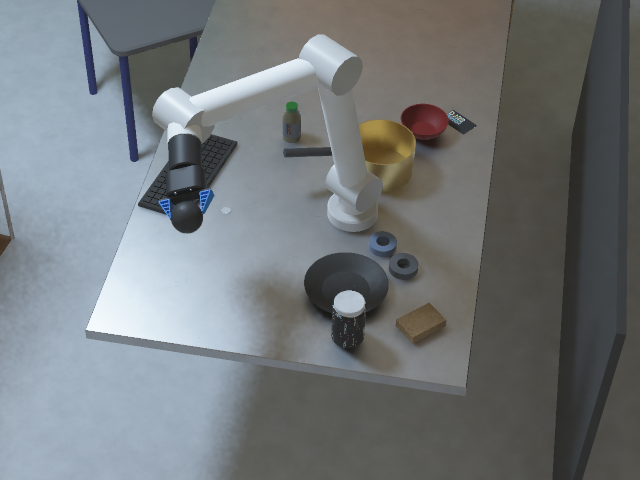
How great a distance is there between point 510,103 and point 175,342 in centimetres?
201.1

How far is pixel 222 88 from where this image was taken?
274.4cm

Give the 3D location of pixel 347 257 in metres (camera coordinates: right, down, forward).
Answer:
(0.065, 0.041, 3.013)

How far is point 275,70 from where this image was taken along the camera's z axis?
8.917ft

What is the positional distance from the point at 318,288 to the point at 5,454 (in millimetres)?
1047

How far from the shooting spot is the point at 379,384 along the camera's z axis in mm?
3596

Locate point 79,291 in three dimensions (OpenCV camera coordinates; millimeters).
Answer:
(-713, 153, 3809)

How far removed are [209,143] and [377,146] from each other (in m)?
0.43

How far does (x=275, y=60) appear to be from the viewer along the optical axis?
11.654 ft

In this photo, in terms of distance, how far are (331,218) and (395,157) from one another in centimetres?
29.1

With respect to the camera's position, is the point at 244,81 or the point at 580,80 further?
the point at 580,80

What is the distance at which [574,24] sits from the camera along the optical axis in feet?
15.69

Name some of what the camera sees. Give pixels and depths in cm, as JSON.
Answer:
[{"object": "bottle", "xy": [291, 123], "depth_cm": 326.8}]

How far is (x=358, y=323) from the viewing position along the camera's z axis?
2789 millimetres

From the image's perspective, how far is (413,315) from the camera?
2889 mm

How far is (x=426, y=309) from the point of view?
9.523ft

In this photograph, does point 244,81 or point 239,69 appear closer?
point 244,81

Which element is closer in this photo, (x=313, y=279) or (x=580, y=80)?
(x=313, y=279)
